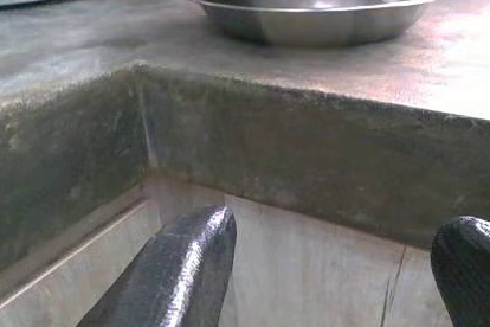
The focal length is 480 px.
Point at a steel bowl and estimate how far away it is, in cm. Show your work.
Pixel: (382, 20)
Opposite edges: (210, 19), (424, 7)
Size in the image = sqrt((424 - 210)**2 + (19 - 7)**2) = 214 px
Real size ~ 14.3 cm
Distance from the camera = focal length * real size / size in the image = 480 * 14.3 / 214 = 32.1 cm
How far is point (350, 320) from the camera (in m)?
0.352
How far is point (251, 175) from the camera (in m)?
0.291
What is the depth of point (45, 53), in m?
0.313
